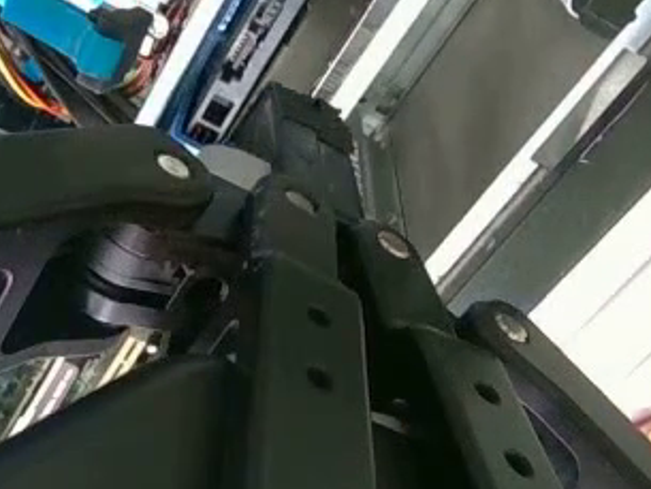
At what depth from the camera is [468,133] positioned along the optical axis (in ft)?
0.936

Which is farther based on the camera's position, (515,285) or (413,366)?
(515,285)

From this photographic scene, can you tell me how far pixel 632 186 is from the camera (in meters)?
0.192

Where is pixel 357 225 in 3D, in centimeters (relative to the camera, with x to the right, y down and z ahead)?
(0.5, -0.3, 13.6)

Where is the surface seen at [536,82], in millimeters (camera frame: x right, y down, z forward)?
(60, -47, 246)

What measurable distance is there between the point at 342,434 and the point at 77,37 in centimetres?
9.8

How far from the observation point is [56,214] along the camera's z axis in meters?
0.095

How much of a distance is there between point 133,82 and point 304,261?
199mm

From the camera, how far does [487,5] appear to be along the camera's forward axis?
0.320 metres

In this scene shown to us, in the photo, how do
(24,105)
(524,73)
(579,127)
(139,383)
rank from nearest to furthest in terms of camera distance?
(139,383), (579,127), (524,73), (24,105)

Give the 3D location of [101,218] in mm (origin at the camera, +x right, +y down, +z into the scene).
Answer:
(-28, -3, 104)

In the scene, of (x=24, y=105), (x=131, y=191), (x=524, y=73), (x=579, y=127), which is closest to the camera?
(x=131, y=191)

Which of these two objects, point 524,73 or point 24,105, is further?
point 24,105

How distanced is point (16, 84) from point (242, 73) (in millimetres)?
138

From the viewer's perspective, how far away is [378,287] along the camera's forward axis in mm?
123

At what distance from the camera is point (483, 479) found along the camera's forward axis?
87mm

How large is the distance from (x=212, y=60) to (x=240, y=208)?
0.309ft

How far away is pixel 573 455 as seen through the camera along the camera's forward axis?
4.57 inches

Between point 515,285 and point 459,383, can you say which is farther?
point 515,285

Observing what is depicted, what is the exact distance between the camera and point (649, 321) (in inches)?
17.54

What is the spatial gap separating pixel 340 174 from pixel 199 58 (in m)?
0.073

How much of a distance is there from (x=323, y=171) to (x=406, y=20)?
0.060 metres

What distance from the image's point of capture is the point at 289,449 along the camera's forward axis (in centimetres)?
7.5
